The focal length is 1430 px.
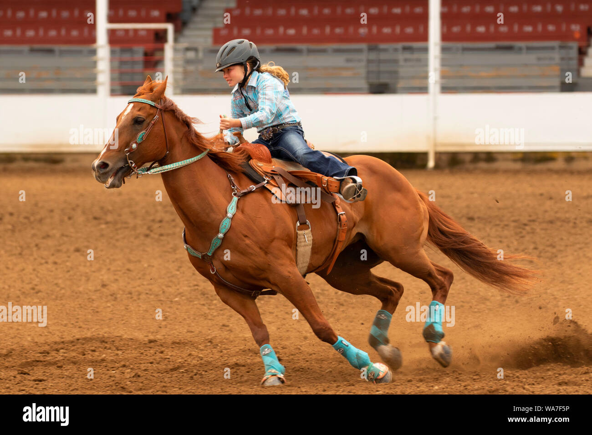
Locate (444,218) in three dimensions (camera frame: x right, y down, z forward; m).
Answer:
(1.16, 0.01, 11.14)

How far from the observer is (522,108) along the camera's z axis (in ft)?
83.5

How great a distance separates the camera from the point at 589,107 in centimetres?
2497

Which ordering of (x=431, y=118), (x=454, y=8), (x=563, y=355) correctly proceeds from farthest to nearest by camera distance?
(x=454, y=8) → (x=431, y=118) → (x=563, y=355)

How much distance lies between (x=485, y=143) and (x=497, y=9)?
25.4 ft

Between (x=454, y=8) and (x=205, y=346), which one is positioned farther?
(x=454, y=8)

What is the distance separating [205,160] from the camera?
8695 mm

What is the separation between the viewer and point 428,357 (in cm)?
1078

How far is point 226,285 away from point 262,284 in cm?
32

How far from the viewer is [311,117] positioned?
26.6 meters

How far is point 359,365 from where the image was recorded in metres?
8.90

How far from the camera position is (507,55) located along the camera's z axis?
27.5 meters

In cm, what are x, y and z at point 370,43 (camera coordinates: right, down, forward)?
(152, -355, 2909)

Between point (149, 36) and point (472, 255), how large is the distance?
2370 cm

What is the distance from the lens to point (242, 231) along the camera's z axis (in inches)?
332

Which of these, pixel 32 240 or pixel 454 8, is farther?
pixel 454 8

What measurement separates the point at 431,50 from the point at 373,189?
54.4ft

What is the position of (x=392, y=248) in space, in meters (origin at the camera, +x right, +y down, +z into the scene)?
(0.68, 0.22, 10.10)

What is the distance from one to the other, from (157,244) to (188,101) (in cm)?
1033

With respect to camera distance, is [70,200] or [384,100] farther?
[384,100]

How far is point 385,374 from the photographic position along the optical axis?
9008 mm

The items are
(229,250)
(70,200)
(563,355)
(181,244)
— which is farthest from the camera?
(70,200)

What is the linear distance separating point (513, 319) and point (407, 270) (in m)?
2.24
